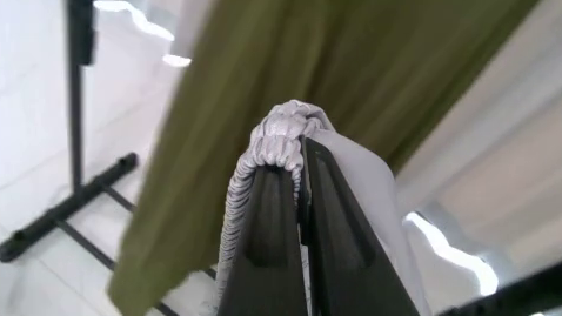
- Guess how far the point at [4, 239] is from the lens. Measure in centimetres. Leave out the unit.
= 82.5
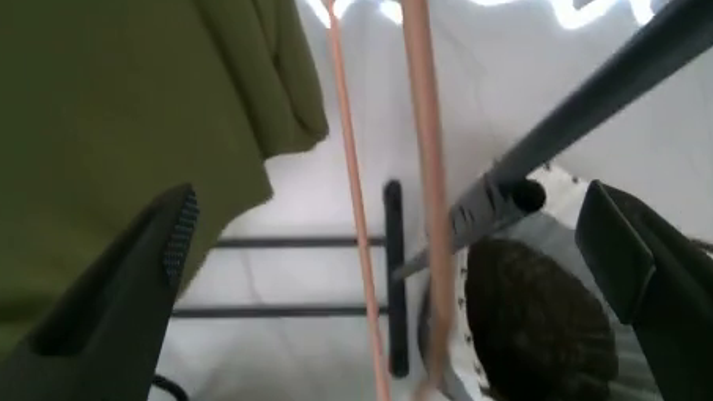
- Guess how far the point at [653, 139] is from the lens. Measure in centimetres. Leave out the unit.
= 122.4
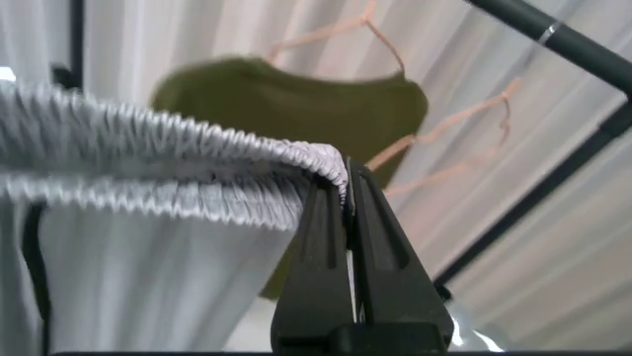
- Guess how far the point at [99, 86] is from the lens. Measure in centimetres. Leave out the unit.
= 138.3
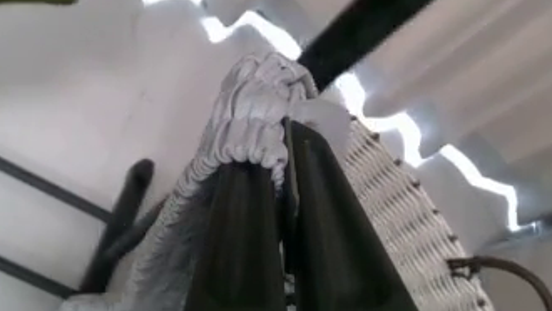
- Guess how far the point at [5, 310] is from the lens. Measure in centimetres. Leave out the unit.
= 75.6
